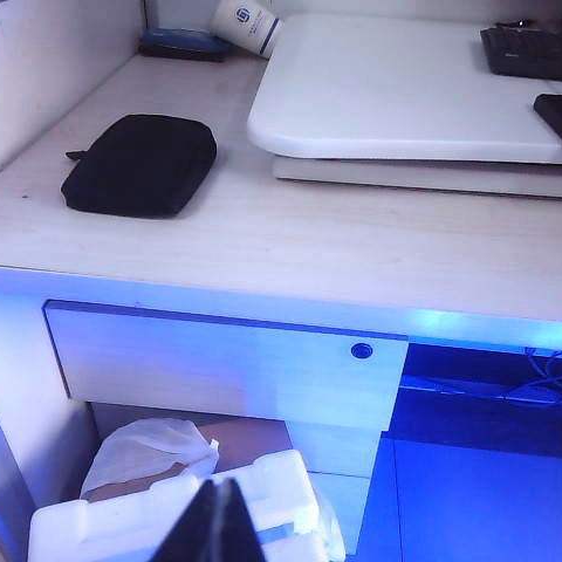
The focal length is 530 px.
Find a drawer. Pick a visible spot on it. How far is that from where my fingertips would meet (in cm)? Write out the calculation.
Where the fingertips would meet: pixel (223, 495), depth ≈ 9.5 cm
Drawer: pixel (220, 372), depth ≈ 60.4 cm
Forward = object depth - fingertip depth = 60.4 - 9.5 = 50.9 cm
Right of the fingertips ≈ -5.3 cm
Down from the fingertips ≈ 6.5 cm
Total distance = √(forward² + right² + down²) = √(50.9² + (-5.3)² + 6.5²) = 51.6 cm
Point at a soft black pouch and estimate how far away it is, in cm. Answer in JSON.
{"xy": [139, 164], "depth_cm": 45.2}
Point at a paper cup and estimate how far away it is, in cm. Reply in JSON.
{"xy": [245, 24], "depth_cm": 75.4}
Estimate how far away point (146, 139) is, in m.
0.484
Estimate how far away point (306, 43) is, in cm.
65.2
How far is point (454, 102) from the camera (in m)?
0.502
